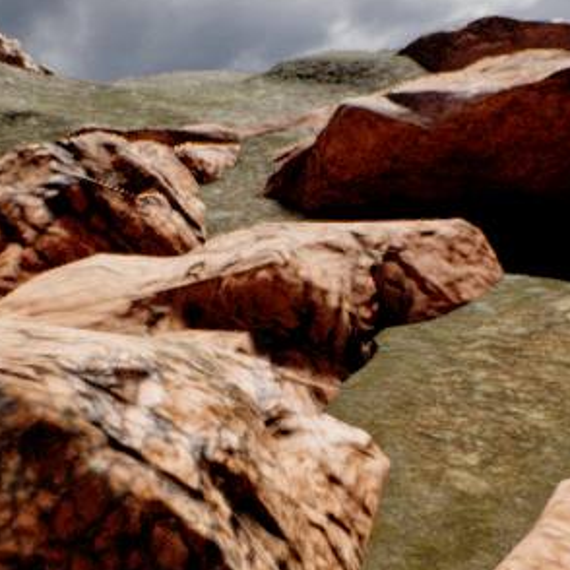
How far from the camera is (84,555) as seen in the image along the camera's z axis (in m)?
7.18

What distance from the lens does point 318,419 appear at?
53.0 feet

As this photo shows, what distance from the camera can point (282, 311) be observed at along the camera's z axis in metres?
19.5

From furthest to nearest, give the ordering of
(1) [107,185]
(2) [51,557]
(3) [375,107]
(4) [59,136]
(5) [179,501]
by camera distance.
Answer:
1. (4) [59,136]
2. (3) [375,107]
3. (1) [107,185]
4. (5) [179,501]
5. (2) [51,557]

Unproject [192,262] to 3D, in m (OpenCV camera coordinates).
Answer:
(-3.24, -0.65, 21.65)

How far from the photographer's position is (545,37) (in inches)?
2906

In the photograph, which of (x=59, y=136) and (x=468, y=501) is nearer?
(x=468, y=501)

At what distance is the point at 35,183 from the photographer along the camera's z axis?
2750 centimetres

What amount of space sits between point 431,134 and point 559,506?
2482 centimetres

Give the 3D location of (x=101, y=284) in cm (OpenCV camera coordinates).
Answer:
(-651, 5, 2174)

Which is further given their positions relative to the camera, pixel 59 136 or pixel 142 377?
pixel 59 136

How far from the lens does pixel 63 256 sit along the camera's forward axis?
25.5 m

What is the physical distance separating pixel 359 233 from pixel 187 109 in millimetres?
44067

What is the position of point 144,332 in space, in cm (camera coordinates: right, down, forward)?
(-447, 156, 1928)

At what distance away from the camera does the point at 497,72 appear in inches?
1599

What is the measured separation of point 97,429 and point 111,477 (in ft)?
2.56

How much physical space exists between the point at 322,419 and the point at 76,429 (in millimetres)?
9238

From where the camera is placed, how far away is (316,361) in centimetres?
1912

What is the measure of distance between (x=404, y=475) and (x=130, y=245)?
17227 millimetres

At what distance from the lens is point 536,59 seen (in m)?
41.6

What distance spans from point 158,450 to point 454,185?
3033 cm

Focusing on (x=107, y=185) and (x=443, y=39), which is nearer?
(x=107, y=185)

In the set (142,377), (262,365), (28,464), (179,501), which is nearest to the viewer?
(28,464)
